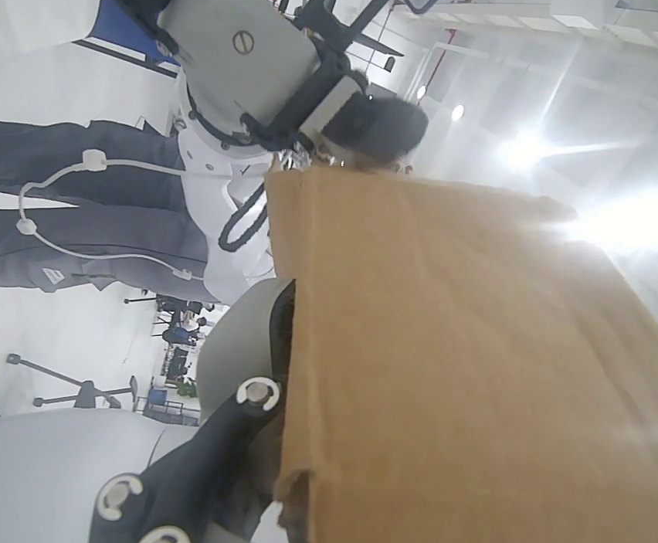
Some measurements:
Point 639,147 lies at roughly 4.5 m from the camera.
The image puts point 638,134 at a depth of 4.5 m.
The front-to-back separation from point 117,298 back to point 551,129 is 2.1 m.
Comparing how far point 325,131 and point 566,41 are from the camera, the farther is point 566,41.
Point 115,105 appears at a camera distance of 2.3 m.
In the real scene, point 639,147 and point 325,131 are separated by 5.8 m, point to point.
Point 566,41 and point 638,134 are 1.8 m apart.
